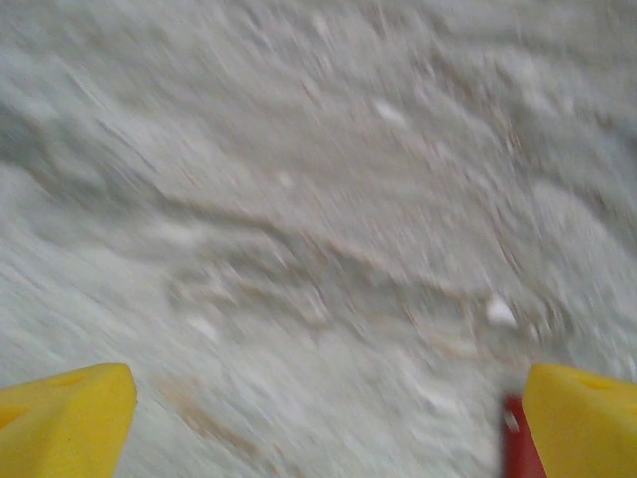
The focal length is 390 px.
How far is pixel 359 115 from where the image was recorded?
0.321 metres

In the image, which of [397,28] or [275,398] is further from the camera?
[397,28]

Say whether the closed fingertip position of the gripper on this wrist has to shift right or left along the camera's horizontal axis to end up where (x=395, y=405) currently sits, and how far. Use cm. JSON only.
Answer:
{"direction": "right", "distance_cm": 4.3}

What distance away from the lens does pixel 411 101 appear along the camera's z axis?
0.338 m

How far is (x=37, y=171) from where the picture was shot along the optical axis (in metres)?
0.253

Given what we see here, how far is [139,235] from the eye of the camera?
0.249m

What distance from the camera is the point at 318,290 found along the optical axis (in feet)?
0.842

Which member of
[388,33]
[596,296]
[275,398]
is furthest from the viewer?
[388,33]

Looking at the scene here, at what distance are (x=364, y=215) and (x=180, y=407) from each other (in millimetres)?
171

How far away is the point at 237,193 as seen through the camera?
0.896 ft

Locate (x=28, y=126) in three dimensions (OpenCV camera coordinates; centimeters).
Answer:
(-20.2, -7.7, 26.4)

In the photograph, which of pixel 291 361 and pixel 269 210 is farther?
pixel 269 210

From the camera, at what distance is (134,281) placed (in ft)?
0.779

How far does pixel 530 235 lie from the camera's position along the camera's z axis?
0.305m

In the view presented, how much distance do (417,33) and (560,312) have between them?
281 millimetres

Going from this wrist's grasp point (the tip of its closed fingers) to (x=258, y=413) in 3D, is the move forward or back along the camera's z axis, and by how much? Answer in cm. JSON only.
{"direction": "forward", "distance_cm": 12.9}

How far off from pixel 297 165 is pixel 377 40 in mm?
163

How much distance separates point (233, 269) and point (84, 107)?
0.164 meters

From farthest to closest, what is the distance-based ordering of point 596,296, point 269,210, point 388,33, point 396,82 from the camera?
point 388,33 → point 396,82 → point 596,296 → point 269,210

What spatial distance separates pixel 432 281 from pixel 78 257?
23.0 centimetres

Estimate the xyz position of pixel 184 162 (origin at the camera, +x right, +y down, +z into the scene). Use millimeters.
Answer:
(-98, -54, 275)

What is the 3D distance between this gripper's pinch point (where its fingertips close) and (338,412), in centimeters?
15.3

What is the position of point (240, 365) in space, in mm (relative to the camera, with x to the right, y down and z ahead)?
(-49, 74, 230)

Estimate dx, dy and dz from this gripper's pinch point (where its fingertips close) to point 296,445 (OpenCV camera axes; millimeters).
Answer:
(-17, 81, 126)

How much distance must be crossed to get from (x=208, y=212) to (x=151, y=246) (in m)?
0.042

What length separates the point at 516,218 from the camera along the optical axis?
30.9 cm

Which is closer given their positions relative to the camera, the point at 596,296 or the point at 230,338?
the point at 230,338
